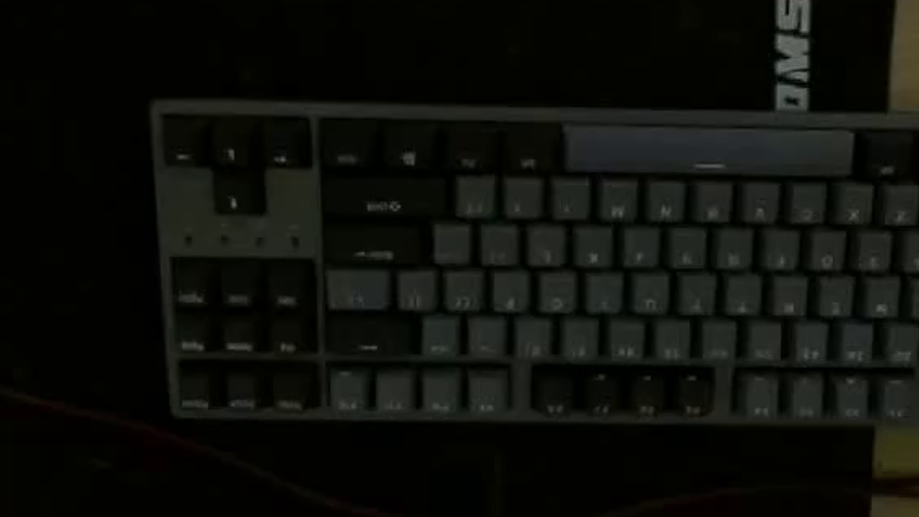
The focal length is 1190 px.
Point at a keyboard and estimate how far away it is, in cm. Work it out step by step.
Pixel: (441, 262)
Edge pixels: (588, 421), (594, 109)
Apparent size = sqrt((594 - 588)^2 + (421 - 109)^2) = 312 px
True size ≈ 13.0 cm
Distance from the camera = focal length * true size / apparent size = 1190 * 13.0 / 312 = 49.6 cm
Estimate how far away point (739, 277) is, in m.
0.493
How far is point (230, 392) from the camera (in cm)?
50.3
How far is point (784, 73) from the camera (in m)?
0.493
